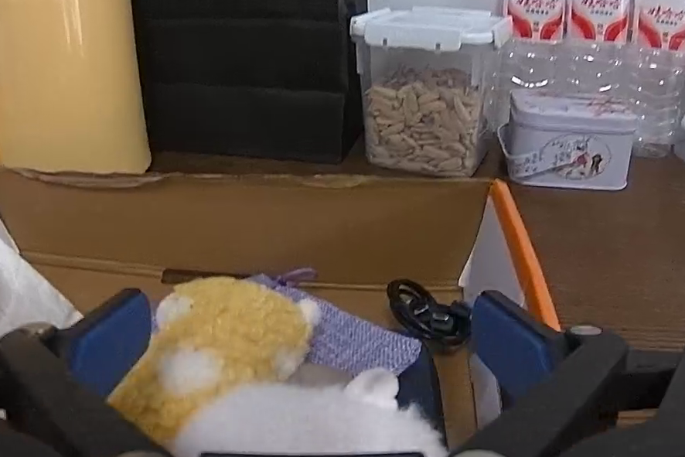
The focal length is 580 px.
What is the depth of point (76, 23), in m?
0.402
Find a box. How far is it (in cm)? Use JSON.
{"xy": [430, 66], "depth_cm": 43.5}
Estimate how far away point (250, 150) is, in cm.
52.6
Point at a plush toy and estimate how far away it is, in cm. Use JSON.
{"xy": [224, 334], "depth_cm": 18.1}
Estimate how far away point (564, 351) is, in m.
0.097
